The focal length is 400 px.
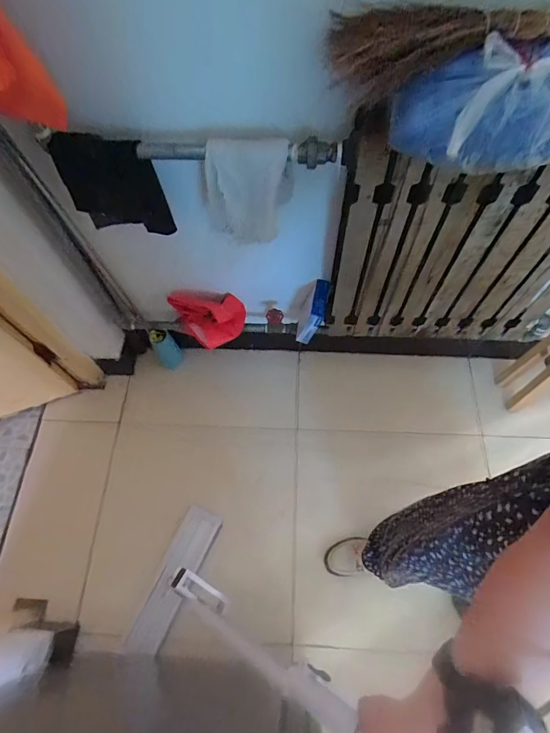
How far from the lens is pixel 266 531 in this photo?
1259 mm

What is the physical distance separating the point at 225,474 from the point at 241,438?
0.416 feet

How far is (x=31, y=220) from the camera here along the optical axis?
0.858 metres

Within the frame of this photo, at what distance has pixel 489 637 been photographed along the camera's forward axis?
32.1 centimetres

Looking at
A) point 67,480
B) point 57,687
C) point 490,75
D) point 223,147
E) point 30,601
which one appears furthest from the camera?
point 67,480

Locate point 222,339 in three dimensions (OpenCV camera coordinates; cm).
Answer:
(-14.7, -7.5, 113.4)

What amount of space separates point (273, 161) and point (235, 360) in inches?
32.36

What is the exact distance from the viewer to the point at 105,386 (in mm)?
1459

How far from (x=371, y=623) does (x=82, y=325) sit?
46.51 inches

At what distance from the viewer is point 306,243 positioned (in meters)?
0.890

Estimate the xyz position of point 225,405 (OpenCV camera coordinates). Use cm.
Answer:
(-17.0, 13.3, 138.5)

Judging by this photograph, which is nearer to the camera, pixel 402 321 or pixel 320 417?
pixel 402 321

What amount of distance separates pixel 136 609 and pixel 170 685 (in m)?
0.208

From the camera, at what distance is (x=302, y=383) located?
1466mm

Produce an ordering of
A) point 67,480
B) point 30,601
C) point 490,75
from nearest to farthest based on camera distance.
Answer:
point 490,75 < point 30,601 < point 67,480

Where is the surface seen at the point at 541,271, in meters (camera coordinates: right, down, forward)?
(0.596, -0.211, 0.904)

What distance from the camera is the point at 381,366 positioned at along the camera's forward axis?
1.526 m

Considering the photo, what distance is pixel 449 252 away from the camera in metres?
0.861

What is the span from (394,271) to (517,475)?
1.786 ft

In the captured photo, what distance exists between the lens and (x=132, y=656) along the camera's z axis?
105.6 centimetres

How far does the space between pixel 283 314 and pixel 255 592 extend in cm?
81.9

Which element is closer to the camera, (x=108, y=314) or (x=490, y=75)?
(x=490, y=75)

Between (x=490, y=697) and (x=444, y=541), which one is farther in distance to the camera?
(x=444, y=541)
